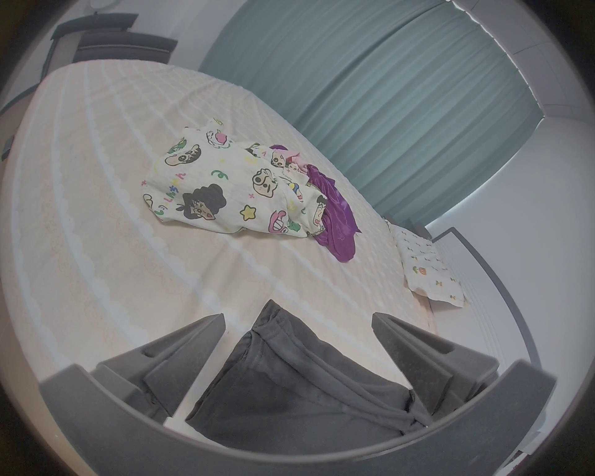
Let me know the depth of point <208, 265>. Give it in cm. A rough figure will do. Use a full sentence. Answer: Point <208, 265> lies at roughly 17 centimetres from the camera.
Range to point <186, 196> in cm? A rough figure will do. Use a full sentence. Answer: Point <186, 196> appears at a camera distance of 17 centimetres.
What's the distance from my viewpoint to point <213, 186> in cm? A rough figure will do. Use a full sentence. Answer: Point <213, 186> is at a depth of 18 centimetres.
What's the range from the camera to point <322, 91> in cm? A rough figure will do. Use a full sentence. Answer: Seen from the camera, point <322, 91> lies at a depth of 110 centimetres.
Give the depth of point <422, 136> relative to the camera. Give it in cm. A rough figure will do. Use a full sentence. Answer: The distance between the lens and point <422, 136> is 103 centimetres.
Camera distance of point <261, 120> in cm? A rough figure will do. Use a full sentence. Answer: In camera coordinates, point <261, 120> has a depth of 64 centimetres.
depth from camera for point <343, 207>
Give it in cm. A rough figure will do. Use a full sentence. Answer: Point <343, 207> appears at a camera distance of 40 centimetres.
How far is point <261, 120> away from point <213, 186> in cm? A rough figure will do. Use a full sentence. Answer: Point <261, 120> and point <213, 186> sit about 68 centimetres from each other.
